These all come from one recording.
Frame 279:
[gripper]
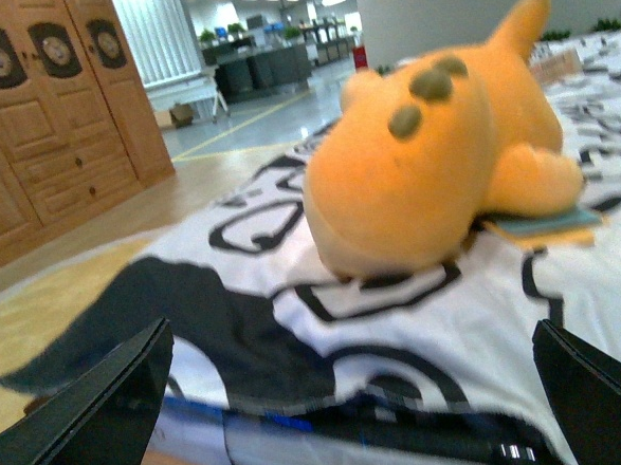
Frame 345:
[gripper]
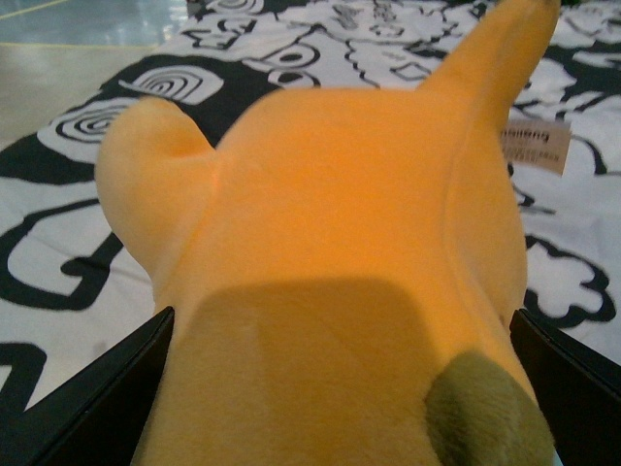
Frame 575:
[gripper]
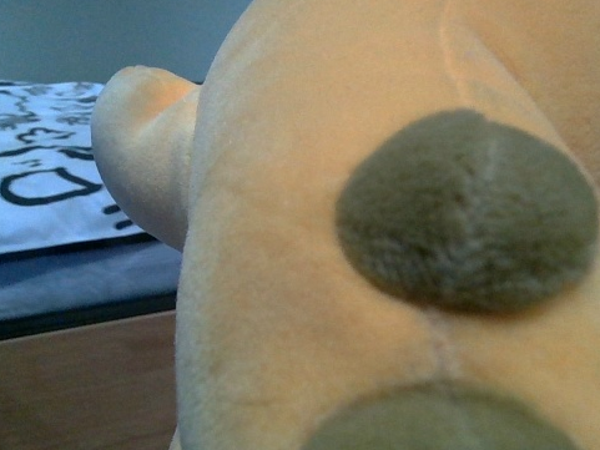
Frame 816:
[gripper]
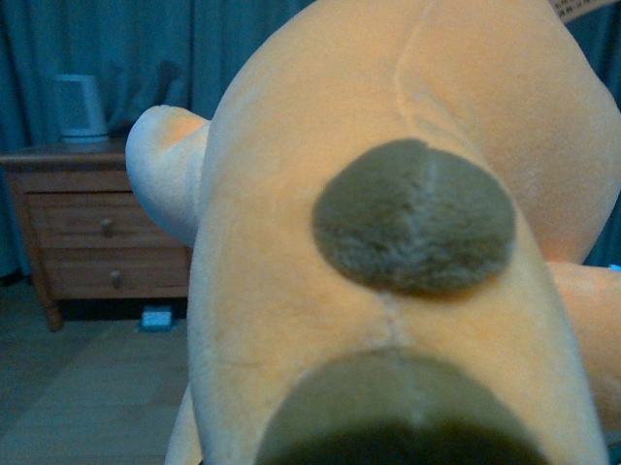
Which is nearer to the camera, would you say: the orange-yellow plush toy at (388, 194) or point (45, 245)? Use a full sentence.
Between the orange-yellow plush toy at (388, 194) and point (45, 245), the lens is nearest to the orange-yellow plush toy at (388, 194).
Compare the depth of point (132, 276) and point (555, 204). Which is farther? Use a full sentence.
Depth comparison of point (132, 276) and point (555, 204): the farther is point (132, 276).
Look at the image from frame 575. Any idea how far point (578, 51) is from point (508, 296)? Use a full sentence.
Going straight from point (578, 51) to point (508, 296) covers 1.9 in.
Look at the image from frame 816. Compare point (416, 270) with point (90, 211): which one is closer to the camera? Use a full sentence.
Depth-wise, of point (416, 270) and point (90, 211), the nearer is point (416, 270).
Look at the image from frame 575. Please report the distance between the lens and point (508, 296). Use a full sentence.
The estimated depth of point (508, 296) from the camera is 2.5 in.
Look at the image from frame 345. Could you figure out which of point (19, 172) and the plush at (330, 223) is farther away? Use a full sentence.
Between point (19, 172) and the plush at (330, 223), the more distant from the lens is point (19, 172).
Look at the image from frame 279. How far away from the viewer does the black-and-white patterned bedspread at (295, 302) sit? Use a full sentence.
Relative to the camera, the black-and-white patterned bedspread at (295, 302) sits at a depth of 10.1 in.
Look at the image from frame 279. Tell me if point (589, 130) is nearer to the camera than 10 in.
No
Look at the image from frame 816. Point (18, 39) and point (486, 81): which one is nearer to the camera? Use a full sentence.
Comparing how far point (18, 39) and point (486, 81) are from the camera, the nearer is point (486, 81).
